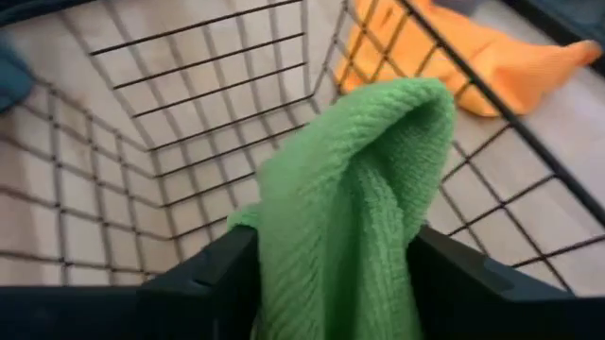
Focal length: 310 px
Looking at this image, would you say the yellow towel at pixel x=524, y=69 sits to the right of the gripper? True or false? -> True.
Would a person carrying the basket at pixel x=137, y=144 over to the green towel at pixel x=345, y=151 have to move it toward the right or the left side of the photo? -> Right.
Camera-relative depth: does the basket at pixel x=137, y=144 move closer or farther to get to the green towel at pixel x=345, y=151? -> Closer.
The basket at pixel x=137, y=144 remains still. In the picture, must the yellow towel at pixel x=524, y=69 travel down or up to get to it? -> Down.
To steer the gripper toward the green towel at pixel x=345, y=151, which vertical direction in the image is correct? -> Up.
